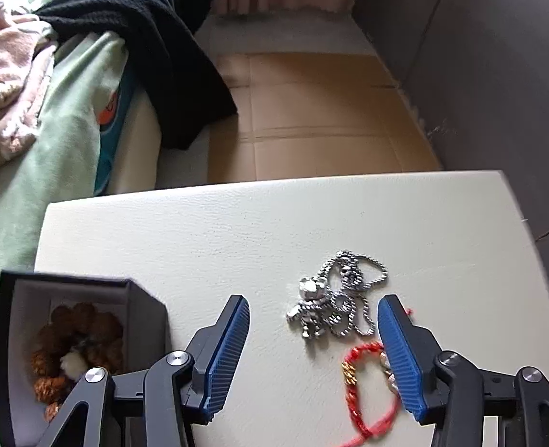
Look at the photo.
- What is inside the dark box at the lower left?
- Brown, bumpy beads and a whitish piece
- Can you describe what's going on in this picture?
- Two black gripper fingers with blue pads reach over a white tabletop, where a silver chain with a small figure-like charm lies near a red cord bracelet with beads. A dark open box holding brown, bumpy beads sits at the left. Behind the table are some fabrics and a flat piece of brown cardboard.
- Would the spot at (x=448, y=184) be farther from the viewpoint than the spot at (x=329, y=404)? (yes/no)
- Yes
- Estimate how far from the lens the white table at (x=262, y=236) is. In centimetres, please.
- 20.2 centimeters
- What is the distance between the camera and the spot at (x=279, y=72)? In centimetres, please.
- 98.0 centimeters
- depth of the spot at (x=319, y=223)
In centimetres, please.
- 20.8 centimeters
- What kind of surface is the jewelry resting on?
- It is resting on a plain white tabletop.
